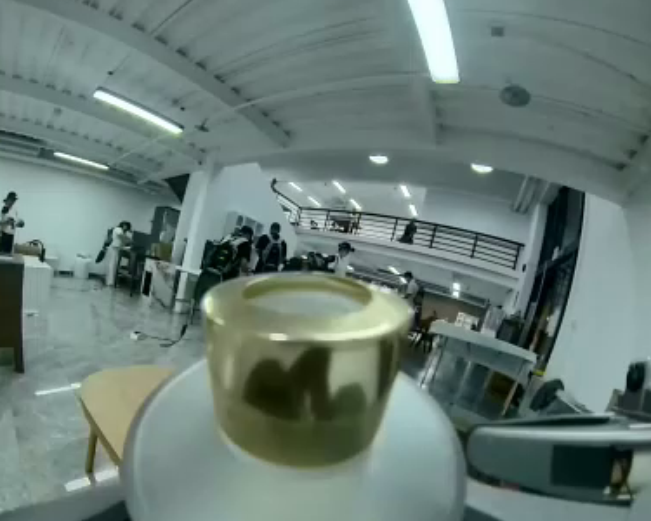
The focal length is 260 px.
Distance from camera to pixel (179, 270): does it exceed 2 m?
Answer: yes
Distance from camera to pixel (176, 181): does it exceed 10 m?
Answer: no
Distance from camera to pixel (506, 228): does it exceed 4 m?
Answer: yes
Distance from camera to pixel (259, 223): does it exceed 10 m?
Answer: no
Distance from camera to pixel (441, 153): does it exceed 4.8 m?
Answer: no
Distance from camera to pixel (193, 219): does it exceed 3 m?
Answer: yes
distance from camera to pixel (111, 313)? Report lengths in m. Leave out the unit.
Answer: 2.75
